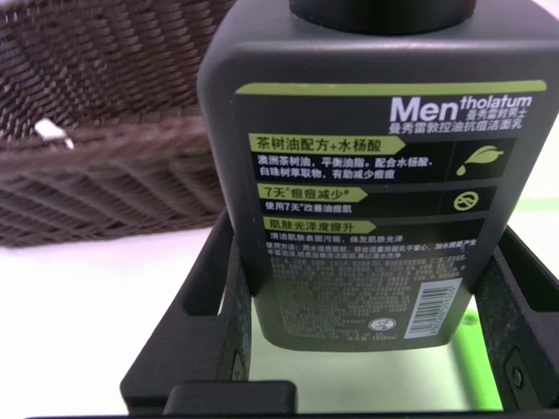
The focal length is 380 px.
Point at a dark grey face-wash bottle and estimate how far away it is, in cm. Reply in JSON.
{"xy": [383, 100], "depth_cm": 6.2}
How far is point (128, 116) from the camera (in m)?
0.344
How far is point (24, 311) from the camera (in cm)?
23.4
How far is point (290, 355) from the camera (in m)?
0.188
